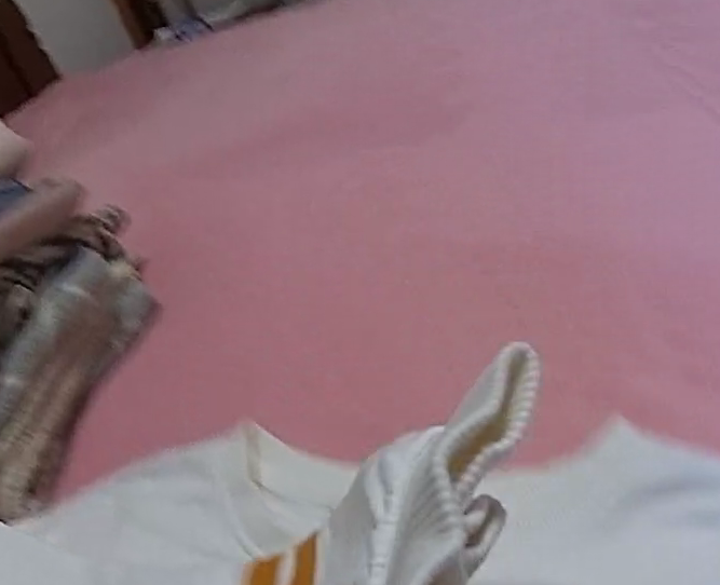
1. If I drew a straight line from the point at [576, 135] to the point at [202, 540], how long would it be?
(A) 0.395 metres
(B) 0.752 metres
A
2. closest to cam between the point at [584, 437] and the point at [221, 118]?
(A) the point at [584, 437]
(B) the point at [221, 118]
A
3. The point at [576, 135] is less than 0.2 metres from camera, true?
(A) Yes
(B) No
B
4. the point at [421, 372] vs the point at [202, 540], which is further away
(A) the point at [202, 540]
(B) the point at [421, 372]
B
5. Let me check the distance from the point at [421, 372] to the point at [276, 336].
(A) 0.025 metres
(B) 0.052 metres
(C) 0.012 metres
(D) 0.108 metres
D
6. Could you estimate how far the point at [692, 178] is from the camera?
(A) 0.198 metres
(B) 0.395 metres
B
